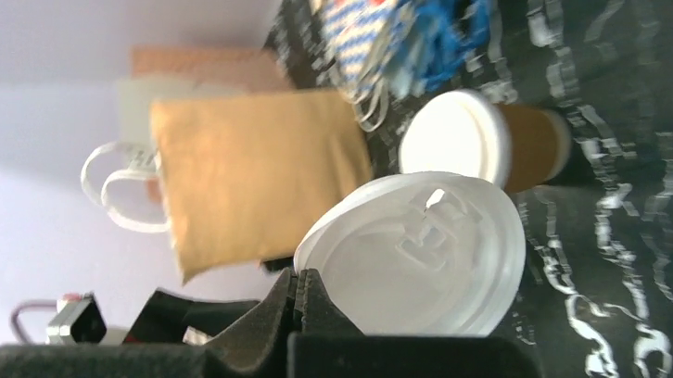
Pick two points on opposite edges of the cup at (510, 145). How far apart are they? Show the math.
Actual size: about 12.4 cm
Edge pixels: (409, 126), (568, 156)
Size in the image = sqrt((568 - 409)^2 + (156 - 126)^2) = 162 px
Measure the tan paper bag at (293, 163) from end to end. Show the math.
Actual size: about 27.1 cm
Edge pixels: (164, 193), (365, 147)
Size in the image = sqrt((365 - 164)^2 + (193 - 147)^2) = 206 px
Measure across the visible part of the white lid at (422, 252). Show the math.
Actual size: about 9.2 cm
Edge pixels: (297, 250), (524, 255)
Size in the image = sqrt((524 - 297)^2 + (255 - 250)^2) = 227 px
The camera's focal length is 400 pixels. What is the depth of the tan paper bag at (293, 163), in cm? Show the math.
Depth = focal length * actual size / size in the image = 400 * 27.1 / 206 = 52.6 cm
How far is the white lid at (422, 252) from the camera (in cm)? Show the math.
Depth = focal length * actual size / size in the image = 400 * 9.2 / 227 = 16.2 cm
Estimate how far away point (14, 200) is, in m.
0.849
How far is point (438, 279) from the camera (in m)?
0.169
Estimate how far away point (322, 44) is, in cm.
63.3
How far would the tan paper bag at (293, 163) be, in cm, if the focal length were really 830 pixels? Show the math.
Depth = focal length * actual size / size in the image = 830 * 27.1 / 206 = 109.2 cm
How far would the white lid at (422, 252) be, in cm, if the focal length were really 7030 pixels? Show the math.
Depth = focal length * actual size / size in the image = 7030 * 9.2 / 227 = 284.9 cm
